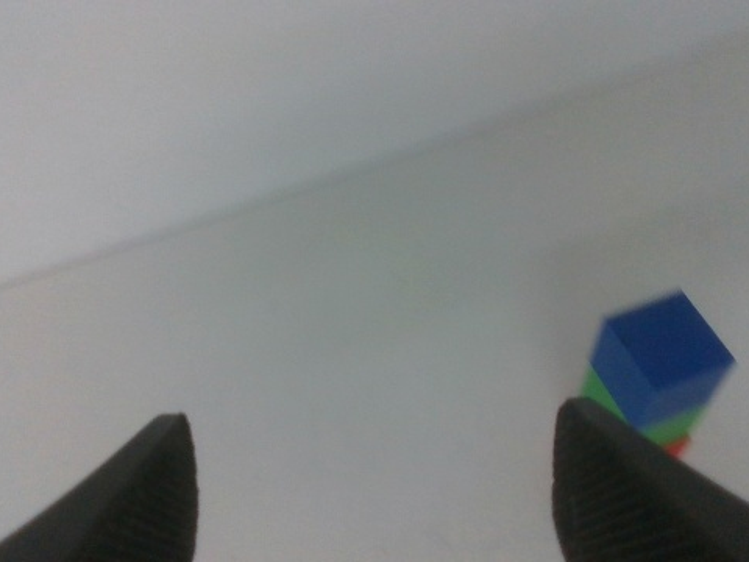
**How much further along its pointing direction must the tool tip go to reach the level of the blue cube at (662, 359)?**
0.241 meters in the pointing direction.

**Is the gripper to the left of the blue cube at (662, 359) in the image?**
yes

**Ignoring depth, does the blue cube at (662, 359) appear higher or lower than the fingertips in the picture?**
The blue cube at (662, 359) is higher in the picture.

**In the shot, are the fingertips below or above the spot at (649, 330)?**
The fingertips appear below the spot at (649, 330) in the shot.

